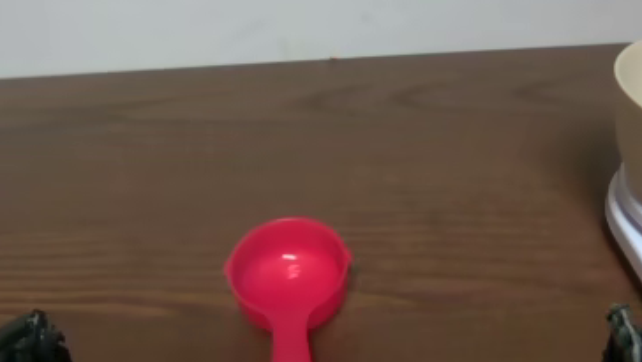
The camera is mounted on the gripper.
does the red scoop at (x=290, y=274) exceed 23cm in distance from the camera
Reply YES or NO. YES
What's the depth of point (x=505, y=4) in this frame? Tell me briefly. Approximately 57.7cm.
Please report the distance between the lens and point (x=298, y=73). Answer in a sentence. I'd say 58.4cm.
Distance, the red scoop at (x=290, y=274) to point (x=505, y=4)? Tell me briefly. Roughly 39.7cm in a straight line.
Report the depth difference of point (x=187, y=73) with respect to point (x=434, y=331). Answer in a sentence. Point (x=187, y=73) is farther by 30.2cm.
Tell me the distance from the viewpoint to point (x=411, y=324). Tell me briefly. Somewhere near 30.9cm.
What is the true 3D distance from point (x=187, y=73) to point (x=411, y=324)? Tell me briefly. ~39.9cm
